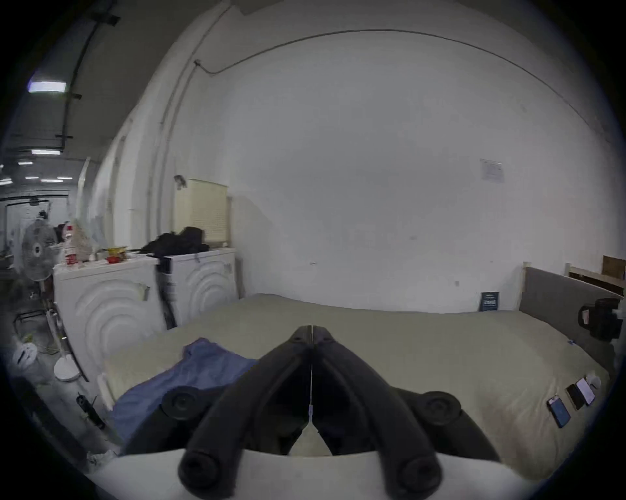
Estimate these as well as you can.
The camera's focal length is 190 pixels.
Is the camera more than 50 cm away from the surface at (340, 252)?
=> yes
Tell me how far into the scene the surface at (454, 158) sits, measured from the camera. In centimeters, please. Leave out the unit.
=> 90
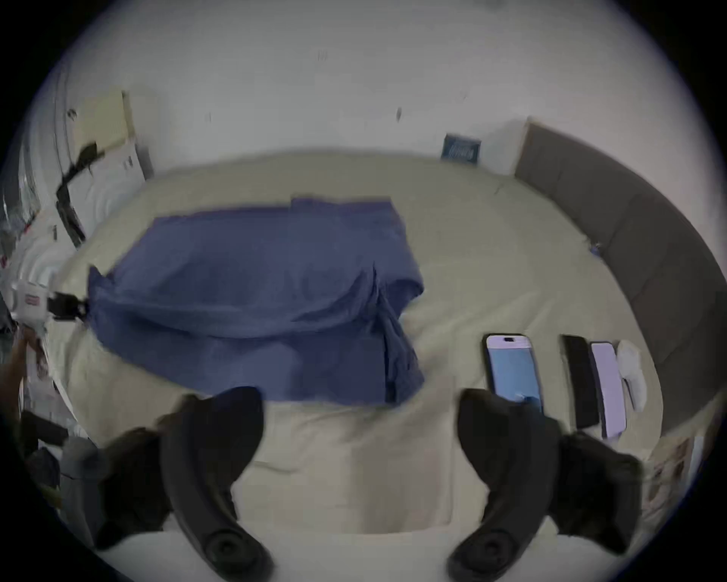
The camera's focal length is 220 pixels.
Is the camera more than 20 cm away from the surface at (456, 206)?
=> yes
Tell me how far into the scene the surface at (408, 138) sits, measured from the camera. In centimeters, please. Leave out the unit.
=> 79
